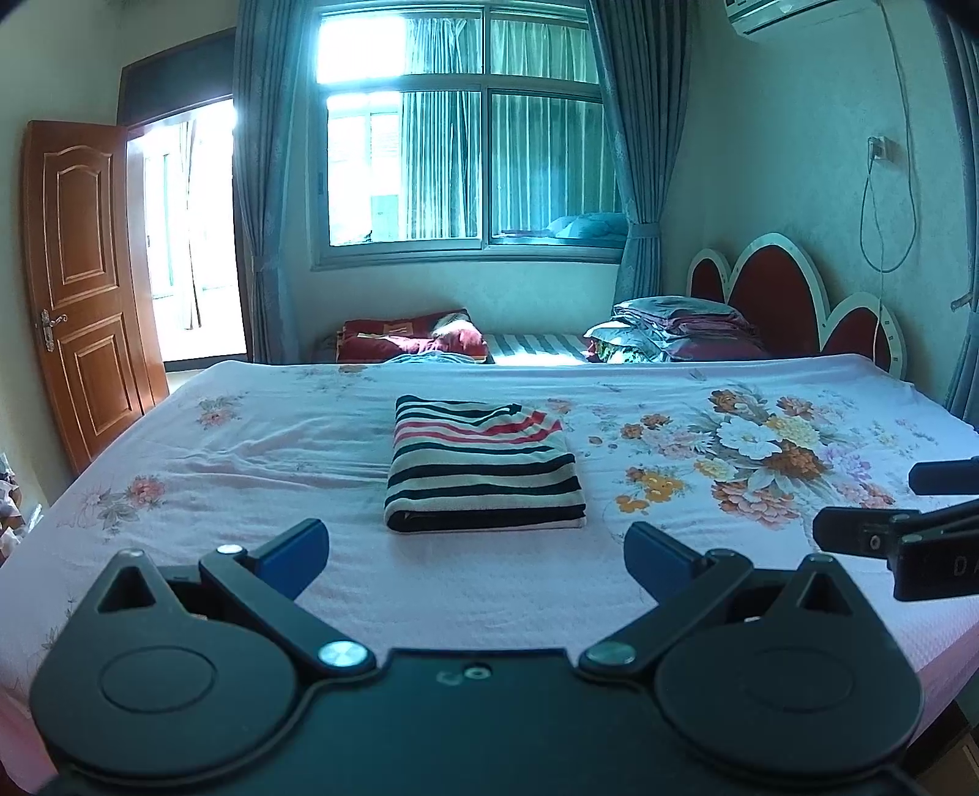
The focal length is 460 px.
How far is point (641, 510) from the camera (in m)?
0.511
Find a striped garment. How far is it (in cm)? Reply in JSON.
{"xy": [484, 469], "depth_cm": 52.3}
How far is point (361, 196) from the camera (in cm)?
212.6
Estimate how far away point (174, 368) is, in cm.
285.7
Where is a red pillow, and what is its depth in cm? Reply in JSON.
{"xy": [410, 334], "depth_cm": 199.9}
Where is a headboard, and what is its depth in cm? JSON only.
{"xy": [790, 307], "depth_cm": 149.6}
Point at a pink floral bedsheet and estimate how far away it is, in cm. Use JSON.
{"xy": [257, 441], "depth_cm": 62.4}
